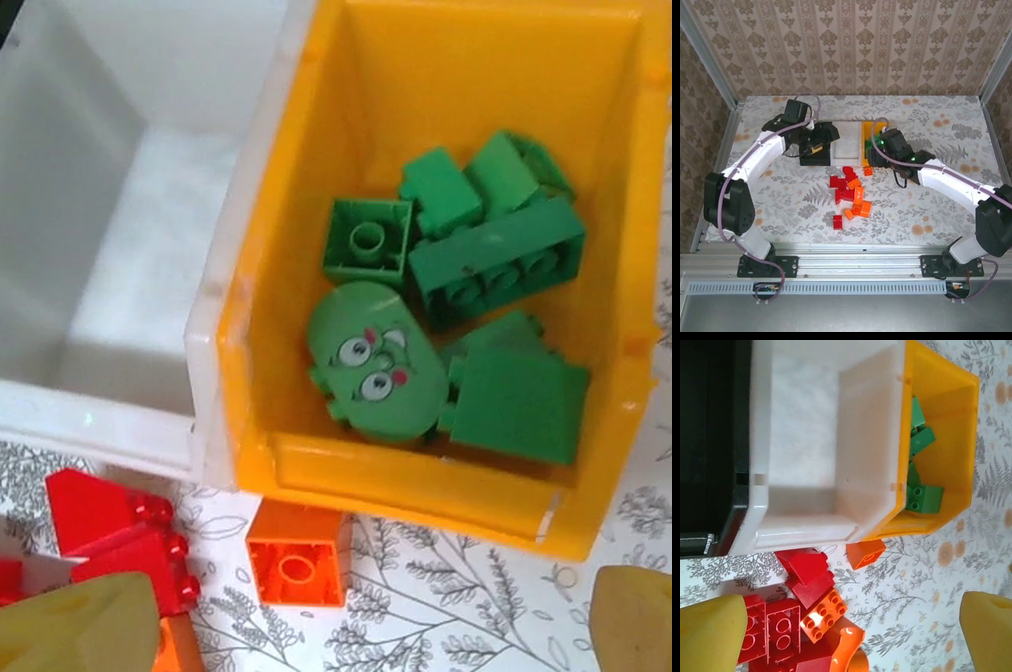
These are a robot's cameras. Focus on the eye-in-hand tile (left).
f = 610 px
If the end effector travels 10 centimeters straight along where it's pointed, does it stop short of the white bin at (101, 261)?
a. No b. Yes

b.

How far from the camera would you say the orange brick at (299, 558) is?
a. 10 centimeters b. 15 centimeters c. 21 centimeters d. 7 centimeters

c.

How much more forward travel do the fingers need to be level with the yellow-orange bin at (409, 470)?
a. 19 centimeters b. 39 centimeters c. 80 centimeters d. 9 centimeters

d.

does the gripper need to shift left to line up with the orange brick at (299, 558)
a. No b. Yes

b.

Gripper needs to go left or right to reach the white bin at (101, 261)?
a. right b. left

b.

